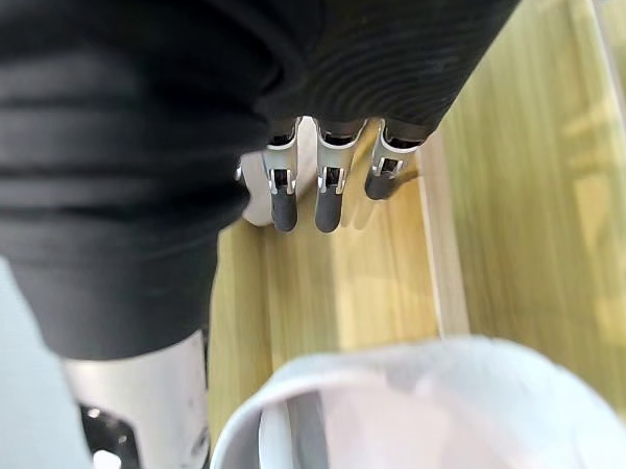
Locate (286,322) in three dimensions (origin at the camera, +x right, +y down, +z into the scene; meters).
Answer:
(-0.022, 0.072, 0.257)

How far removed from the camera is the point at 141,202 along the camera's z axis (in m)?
0.043

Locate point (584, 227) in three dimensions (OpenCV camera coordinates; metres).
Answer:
(0.115, -0.003, 0.136)

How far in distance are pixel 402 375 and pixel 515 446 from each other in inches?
1.33

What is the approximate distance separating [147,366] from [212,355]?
244 millimetres

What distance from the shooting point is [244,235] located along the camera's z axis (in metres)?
0.294

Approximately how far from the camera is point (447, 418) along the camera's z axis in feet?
0.339

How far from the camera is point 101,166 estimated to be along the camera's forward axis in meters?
0.039

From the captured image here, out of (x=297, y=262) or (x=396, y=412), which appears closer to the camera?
(x=396, y=412)

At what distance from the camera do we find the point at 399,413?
120mm

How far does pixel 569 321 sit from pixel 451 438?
3.15 inches

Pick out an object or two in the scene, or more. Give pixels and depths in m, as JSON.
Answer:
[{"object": "slipper", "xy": [452, 405], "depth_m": 0.095}]

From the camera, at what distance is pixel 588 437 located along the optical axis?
0.255 feet

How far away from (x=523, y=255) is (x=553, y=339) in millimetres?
39

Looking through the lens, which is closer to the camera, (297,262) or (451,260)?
(451,260)

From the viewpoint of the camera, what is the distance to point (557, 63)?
14.1cm

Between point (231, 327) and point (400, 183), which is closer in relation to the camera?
point (400, 183)

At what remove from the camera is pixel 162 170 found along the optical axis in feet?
0.140
